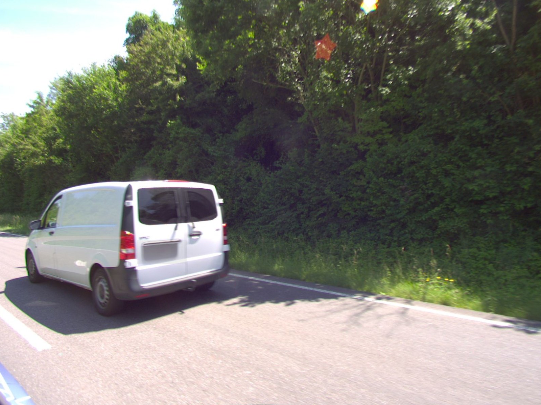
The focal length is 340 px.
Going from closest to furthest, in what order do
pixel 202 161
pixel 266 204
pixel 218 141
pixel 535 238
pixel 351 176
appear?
1. pixel 266 204
2. pixel 535 238
3. pixel 351 176
4. pixel 202 161
5. pixel 218 141

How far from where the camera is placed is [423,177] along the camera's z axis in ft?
29.9

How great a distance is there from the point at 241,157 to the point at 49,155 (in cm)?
1962

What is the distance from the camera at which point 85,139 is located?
23.9 meters

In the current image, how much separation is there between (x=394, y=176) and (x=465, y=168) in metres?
1.80

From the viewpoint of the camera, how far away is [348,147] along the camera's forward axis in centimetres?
1073

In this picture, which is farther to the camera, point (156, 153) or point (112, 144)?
point (112, 144)

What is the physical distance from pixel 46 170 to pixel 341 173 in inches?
1178

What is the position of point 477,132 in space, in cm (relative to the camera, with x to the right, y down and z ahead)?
(518, -171, 857)

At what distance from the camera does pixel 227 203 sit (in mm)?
3165

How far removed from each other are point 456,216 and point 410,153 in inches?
77.4

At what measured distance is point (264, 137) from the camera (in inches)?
648

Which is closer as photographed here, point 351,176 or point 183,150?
point 351,176

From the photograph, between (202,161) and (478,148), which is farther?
(202,161)

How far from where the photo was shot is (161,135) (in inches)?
717

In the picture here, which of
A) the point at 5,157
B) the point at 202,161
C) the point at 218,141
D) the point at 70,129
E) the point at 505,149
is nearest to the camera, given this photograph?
the point at 505,149

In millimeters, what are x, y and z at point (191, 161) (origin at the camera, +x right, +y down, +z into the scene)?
(-3675, -1872, 15599)

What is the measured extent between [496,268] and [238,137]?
36.2 feet

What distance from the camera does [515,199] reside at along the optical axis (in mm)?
8034

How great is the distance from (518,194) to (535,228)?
3.03 feet

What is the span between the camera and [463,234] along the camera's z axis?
9009 mm

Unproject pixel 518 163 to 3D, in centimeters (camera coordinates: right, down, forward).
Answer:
(579, -88, 800)

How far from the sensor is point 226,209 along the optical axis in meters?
3.15
